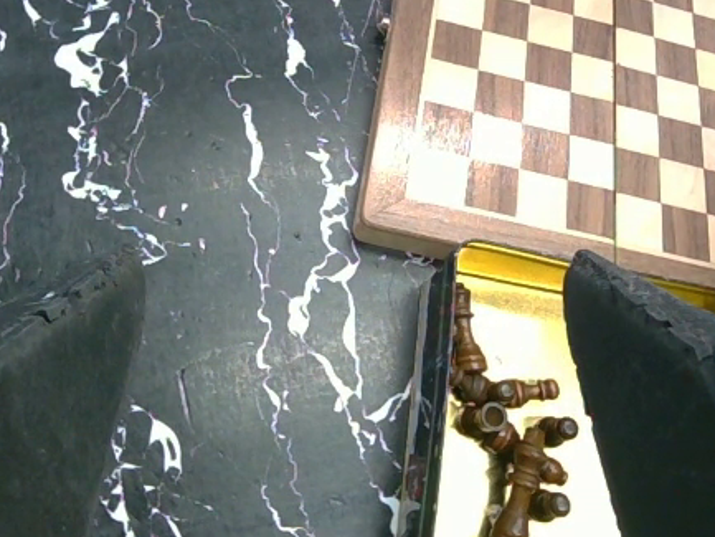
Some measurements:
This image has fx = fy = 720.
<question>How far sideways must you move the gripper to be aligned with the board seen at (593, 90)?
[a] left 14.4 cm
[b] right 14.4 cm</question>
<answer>b</answer>
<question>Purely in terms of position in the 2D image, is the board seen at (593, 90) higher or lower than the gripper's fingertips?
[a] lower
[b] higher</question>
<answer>b</answer>
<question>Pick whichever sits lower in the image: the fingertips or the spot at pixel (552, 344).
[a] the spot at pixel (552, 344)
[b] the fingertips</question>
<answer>a</answer>
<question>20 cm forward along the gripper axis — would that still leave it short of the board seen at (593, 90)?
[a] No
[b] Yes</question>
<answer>b</answer>
